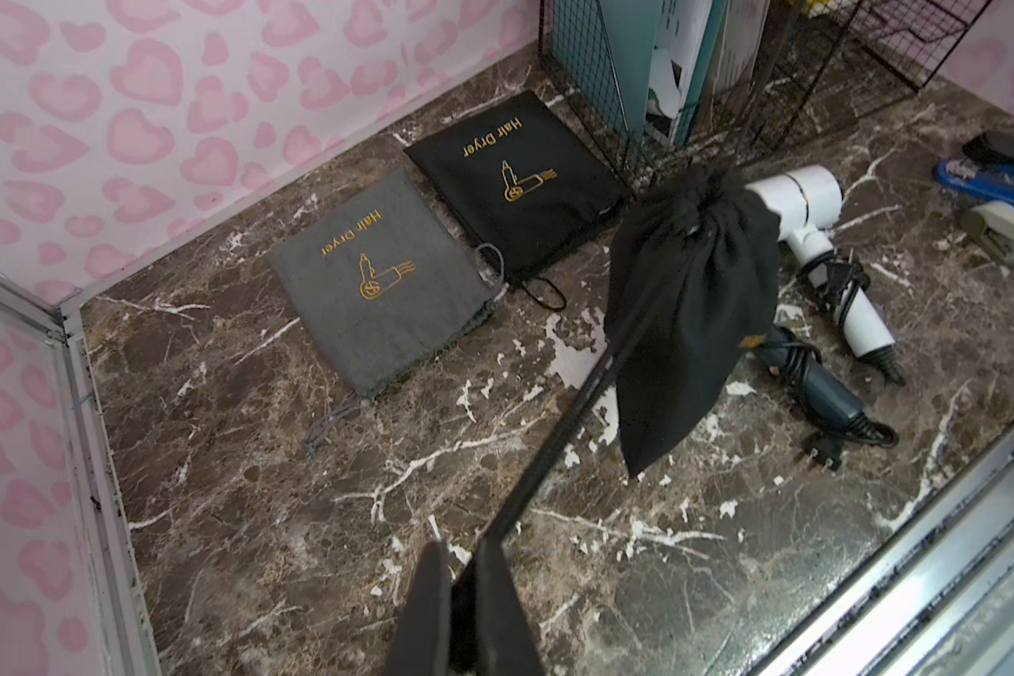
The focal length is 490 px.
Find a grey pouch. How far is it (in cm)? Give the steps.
Position in the image: (381, 280)
Edge pixels: (309, 331), (452, 238)
Size in pixels = sqrt((452 - 309)^2 + (331 - 238)^2) = 171 px
True size ≈ 19.9 cm
Distance = focal length * true size / size in pixels = 490 * 19.9 / 171 = 57.0 cm
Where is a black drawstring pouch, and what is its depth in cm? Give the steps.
Position in the image: (532, 195)
Edge pixels: (460, 223), (575, 135)
Size in pixels = sqrt((575 - 460)^2 + (223 - 135)^2) = 145 px
True size ≈ 19.5 cm
Distance = focal length * true size / size in pixels = 490 * 19.5 / 145 = 65.9 cm
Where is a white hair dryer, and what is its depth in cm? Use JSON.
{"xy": [802, 195], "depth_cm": 51.6}
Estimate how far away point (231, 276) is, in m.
0.64
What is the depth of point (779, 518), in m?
0.44
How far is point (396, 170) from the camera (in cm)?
67.9
